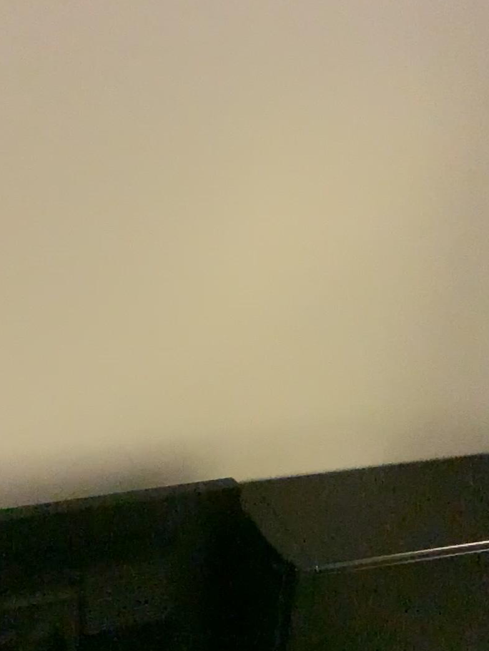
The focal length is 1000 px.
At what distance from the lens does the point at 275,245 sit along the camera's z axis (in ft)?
4.04

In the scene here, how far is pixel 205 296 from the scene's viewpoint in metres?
1.22

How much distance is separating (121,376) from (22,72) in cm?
38

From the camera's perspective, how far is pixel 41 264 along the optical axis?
1.14 metres

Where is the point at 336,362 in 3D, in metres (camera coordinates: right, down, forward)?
(0.12, 0.05, 1.32)

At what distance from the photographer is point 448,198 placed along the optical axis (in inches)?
50.9

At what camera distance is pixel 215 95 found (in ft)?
3.73

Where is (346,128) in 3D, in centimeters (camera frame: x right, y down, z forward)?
(12, -23, 121)

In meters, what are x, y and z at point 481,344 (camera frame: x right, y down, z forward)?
(0.33, 0.03, 1.40)

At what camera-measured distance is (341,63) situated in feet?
3.86

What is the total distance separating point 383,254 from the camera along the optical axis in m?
1.29

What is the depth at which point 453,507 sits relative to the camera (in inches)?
56.3

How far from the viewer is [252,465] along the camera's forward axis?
4.39 ft
